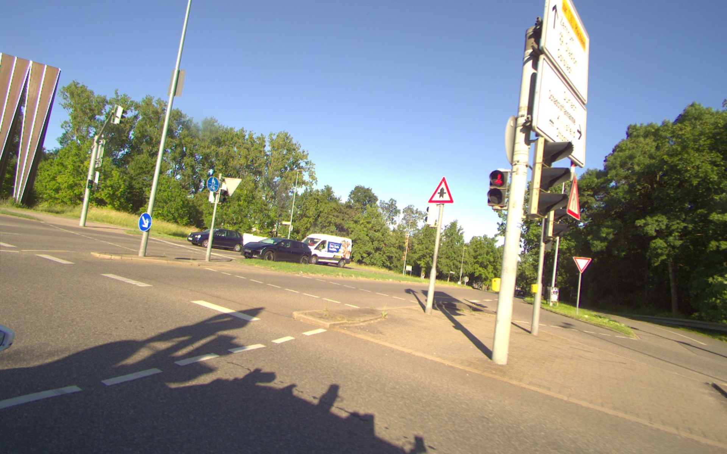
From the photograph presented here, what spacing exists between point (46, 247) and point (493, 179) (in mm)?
13508

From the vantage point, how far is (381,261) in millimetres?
75395

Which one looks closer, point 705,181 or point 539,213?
point 539,213

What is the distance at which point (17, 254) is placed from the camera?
9300mm

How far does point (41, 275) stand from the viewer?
7.32m

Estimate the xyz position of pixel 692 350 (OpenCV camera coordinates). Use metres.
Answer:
(11.02, 3.67, 12.58)

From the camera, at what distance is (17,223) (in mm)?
18591

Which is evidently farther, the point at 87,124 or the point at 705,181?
the point at 87,124

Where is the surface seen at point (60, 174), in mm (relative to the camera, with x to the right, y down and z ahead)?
(-49207, -9765, 60418)

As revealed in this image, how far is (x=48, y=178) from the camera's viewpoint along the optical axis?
5843cm

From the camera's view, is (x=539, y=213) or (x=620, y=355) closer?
(x=539, y=213)

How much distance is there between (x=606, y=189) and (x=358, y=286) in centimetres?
2213

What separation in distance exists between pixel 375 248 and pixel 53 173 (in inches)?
2169

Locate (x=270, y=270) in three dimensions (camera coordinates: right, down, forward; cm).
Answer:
(-412, 138, 1618)

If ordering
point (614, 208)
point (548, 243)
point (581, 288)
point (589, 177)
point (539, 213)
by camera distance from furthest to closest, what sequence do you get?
point (581, 288)
point (614, 208)
point (589, 177)
point (548, 243)
point (539, 213)

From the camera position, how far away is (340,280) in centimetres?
1677

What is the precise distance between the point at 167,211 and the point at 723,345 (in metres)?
68.8

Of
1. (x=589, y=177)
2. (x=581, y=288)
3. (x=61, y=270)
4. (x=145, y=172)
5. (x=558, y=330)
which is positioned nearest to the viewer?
(x=61, y=270)

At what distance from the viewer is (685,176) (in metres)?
17.8

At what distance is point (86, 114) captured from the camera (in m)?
74.8

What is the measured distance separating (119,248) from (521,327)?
1537 centimetres

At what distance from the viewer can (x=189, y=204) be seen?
70523mm

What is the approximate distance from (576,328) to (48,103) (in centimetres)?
4159
